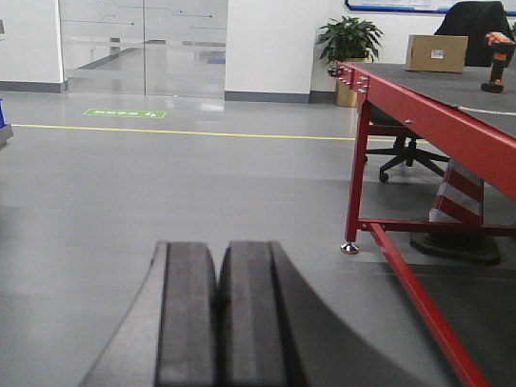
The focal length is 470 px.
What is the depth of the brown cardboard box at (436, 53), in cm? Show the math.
True size ≈ 24.2 cm
Edge pixels: (407, 52), (465, 54)
Size in the image = sqrt((465 - 407)^2 + (54 - 52)^2) = 58 px
Depth = focal length * true size / size in the image = 470 * 24.2 / 58 = 196.1 cm
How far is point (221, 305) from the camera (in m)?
0.09
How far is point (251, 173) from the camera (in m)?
2.98
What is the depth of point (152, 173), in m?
2.92
